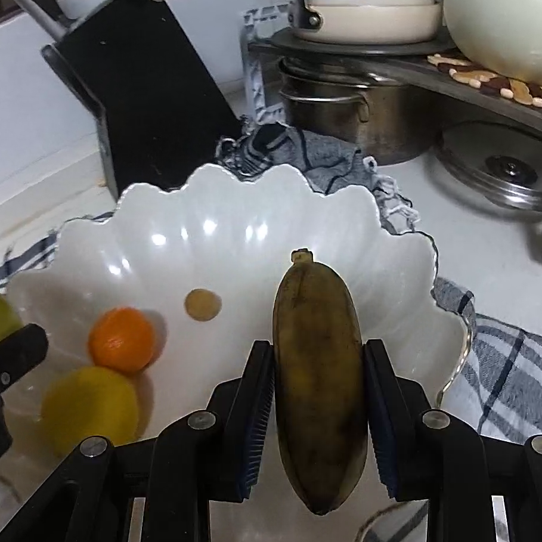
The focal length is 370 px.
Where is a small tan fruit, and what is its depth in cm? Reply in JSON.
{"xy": [203, 304], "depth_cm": 23.6}
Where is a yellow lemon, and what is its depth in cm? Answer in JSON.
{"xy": [91, 408], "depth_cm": 15.0}
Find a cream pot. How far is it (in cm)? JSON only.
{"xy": [526, 11], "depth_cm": 20.0}
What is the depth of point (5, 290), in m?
0.185
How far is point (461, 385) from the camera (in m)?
0.190
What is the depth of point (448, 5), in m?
0.262
